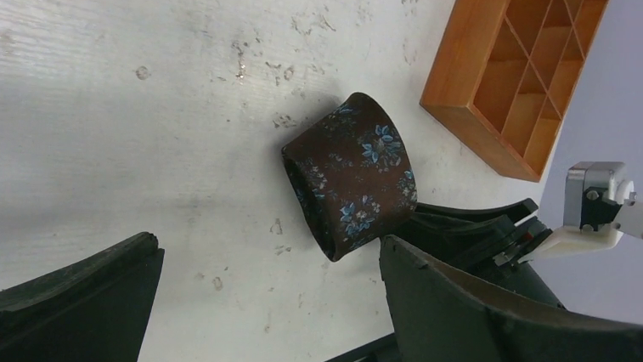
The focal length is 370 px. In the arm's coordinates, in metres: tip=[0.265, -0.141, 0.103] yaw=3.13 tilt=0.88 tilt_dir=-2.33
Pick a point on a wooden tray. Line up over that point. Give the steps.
Wooden tray: pixel (504, 28)
Where the gripper would land: (172, 192)
Gap right in the image ≈ 0.308 m
Gap up in the image ≈ 0.118 m
Image right, in the arm's axes = (cos(yaw), sin(yaw)) = (cos(3.13), sin(3.13)) = (-1.000, 0.012)
Image up, in the arm's axes = (-sin(yaw), cos(yaw)) = (-0.012, -1.000)
Move = gap right * image right + gap up * image up = 0.308 * (-1.000, 0.012) + 0.118 * (-0.012, -1.000) = (-0.309, -0.114) m
New position = tip + move = (0.265, -0.141) + (-0.309, -0.114) = (-0.044, -0.255) m
Length of the move = sqrt((-0.309)^2 + (-0.114)^2) = 0.329 m
Lined up already (within 0.02 m)? 0.329 >= 0.02, so no
